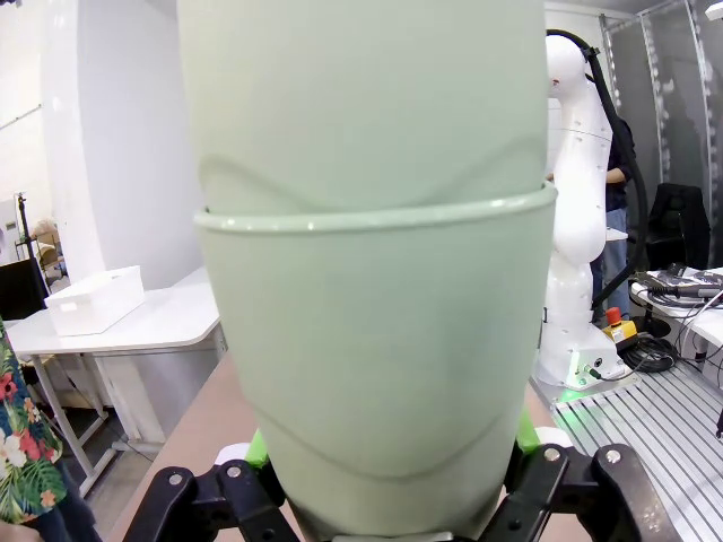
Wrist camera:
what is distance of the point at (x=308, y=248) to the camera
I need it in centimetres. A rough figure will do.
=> 6 cm
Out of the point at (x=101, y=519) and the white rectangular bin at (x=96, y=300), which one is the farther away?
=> the point at (x=101, y=519)
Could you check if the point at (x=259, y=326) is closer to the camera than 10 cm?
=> yep
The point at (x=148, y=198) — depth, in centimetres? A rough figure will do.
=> 214 cm
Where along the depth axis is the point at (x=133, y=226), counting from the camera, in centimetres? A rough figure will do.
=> 197 cm
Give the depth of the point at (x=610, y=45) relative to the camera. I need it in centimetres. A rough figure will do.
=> 297 cm
